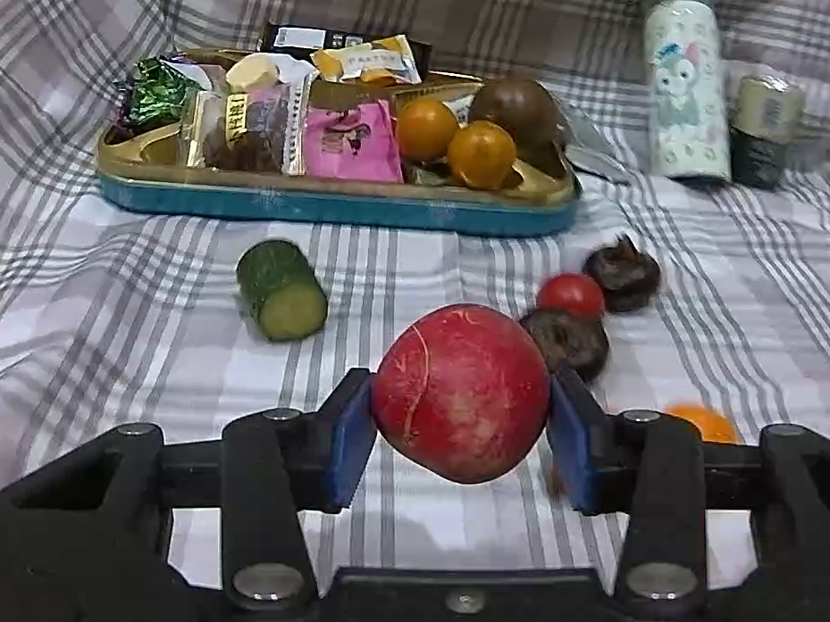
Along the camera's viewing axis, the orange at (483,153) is 15 inches out.
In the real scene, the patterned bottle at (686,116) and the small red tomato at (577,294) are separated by 10 inches, point to point.
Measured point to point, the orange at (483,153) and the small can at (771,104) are 11 inches apart.
